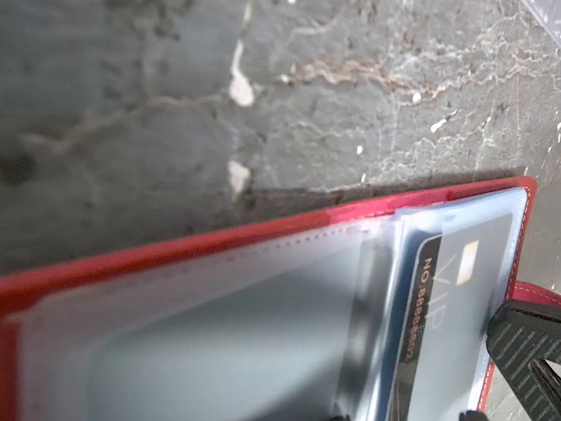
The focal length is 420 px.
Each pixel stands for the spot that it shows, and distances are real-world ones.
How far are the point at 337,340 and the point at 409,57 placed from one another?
0.184 feet

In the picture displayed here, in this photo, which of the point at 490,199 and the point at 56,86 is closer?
the point at 56,86

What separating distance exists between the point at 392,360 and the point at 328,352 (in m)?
0.021

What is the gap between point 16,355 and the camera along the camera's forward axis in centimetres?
5.4

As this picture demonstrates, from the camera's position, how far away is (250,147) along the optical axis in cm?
6.8

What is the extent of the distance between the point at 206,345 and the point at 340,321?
0.091 ft

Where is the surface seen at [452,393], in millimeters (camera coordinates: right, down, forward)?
(54, 54, 124)

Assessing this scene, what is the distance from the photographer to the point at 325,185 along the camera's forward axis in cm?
8.0

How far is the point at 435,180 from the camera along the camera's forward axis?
10.2 cm

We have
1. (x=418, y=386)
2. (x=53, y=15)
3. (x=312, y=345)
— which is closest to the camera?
(x=53, y=15)

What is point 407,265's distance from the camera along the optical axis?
9.0 centimetres

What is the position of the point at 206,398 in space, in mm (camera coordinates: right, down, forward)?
(-10, 26, 70)

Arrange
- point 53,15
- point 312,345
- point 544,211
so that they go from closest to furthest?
point 53,15 → point 312,345 → point 544,211

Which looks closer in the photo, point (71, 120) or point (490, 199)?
point (71, 120)

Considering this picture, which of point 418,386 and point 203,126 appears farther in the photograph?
point 418,386

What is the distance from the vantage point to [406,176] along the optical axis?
0.309 feet

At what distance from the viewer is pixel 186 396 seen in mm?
67

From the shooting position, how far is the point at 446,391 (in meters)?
0.120

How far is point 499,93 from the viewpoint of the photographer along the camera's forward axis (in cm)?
11.0

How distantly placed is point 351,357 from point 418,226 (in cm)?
3.0

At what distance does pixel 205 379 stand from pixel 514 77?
110mm

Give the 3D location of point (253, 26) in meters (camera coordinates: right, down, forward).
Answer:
(-0.003, -0.024, 0.063)
